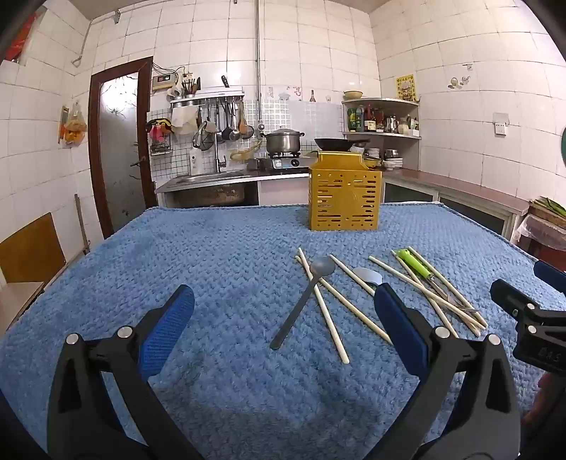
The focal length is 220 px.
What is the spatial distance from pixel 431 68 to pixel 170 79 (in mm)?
2196

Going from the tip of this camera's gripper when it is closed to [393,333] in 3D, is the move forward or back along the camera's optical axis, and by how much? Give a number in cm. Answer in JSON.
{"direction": "back", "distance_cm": 5.1}

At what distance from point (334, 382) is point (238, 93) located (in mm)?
1799

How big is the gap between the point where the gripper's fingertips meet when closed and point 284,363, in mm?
98

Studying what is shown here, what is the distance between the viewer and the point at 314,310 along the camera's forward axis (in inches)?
9.36

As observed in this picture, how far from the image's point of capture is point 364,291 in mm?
262

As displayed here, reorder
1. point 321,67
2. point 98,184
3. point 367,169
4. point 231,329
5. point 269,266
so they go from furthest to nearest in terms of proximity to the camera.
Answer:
point 321,67 > point 98,184 > point 367,169 > point 269,266 > point 231,329

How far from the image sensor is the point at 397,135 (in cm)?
155.1

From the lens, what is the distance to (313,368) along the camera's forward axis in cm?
16.3

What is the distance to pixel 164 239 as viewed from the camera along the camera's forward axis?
1.414 feet

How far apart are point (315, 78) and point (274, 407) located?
7.115ft

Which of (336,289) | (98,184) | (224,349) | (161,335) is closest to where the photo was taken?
(161,335)

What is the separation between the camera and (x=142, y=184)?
154.3 centimetres

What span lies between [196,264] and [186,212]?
32.5 centimetres

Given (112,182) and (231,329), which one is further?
(112,182)

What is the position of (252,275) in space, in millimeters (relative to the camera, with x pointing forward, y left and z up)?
(311, 44, -72)

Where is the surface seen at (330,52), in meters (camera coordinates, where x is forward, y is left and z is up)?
(1.610, -0.470, 1.698)

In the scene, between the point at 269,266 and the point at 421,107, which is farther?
the point at 421,107

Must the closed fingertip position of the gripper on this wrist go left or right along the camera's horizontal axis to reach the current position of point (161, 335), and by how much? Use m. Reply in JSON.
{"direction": "left", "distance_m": 0.048}

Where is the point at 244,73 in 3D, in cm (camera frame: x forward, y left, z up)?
(148.6, 32.1, 127.1)

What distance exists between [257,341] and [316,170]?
1.082ft

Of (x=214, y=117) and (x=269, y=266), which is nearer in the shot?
(x=269, y=266)

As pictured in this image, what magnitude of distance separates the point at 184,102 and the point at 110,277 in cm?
157.2

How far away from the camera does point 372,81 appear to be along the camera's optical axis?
1.821 meters

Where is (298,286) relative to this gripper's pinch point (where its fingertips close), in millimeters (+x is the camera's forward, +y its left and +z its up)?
(151, -21, -46)

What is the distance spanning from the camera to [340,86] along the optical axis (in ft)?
5.764

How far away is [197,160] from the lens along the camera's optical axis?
1.565 metres
